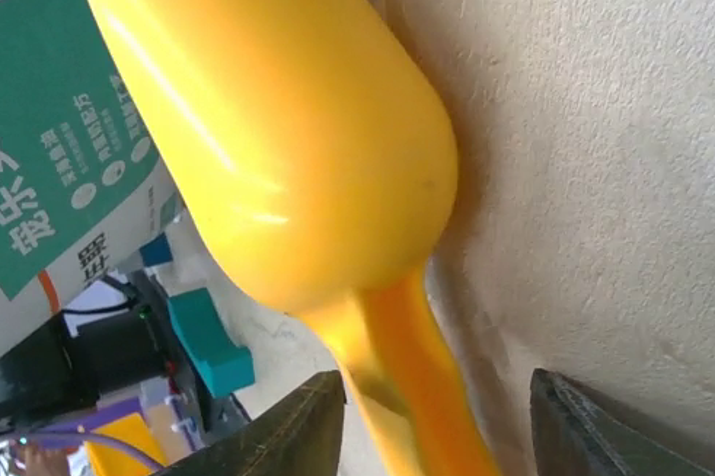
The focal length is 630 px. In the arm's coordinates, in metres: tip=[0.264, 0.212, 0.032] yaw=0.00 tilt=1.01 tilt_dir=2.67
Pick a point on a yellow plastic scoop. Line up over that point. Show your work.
Yellow plastic scoop: at (297, 118)
Going straight down, the gripper lands at: (431, 420)
Gap right in the picture ~ -0.014 m
Gap up in the picture ~ 0.068 m
Picture right, in the arm's axes = (cos(yaw), sin(yaw)) = (cos(0.00), sin(0.00)) = (1.000, 0.000)
Picture up, in the arm's axes = (-sin(yaw), cos(yaw)) = (0.000, 1.000)
Move = gap right * picture right + gap up * picture up = -0.014 * (1.000, 0.000) + 0.068 * (0.000, 1.000) = (-0.014, 0.068) m
Target = tip + move = (0.264, 0.212) + (-0.014, 0.068) = (0.250, 0.280) m
Distance to move = sqrt((-0.014)**2 + 0.068**2) = 0.069 m
Lined up already (within 0.02 m)? 0.069 >= 0.02, so no
